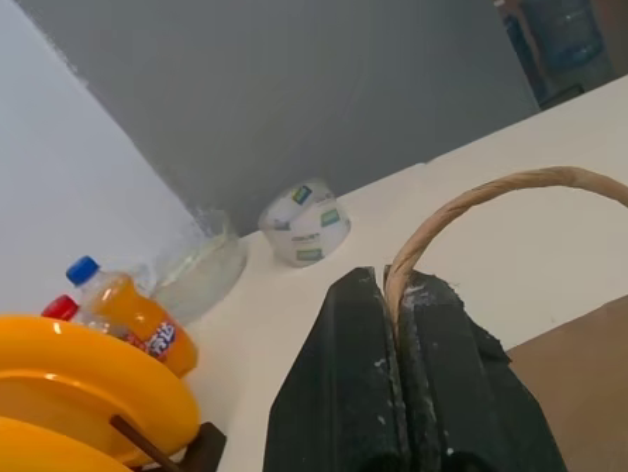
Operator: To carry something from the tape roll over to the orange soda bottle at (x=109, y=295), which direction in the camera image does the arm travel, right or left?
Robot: left
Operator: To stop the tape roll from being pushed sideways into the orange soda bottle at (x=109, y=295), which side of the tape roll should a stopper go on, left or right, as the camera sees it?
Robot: left
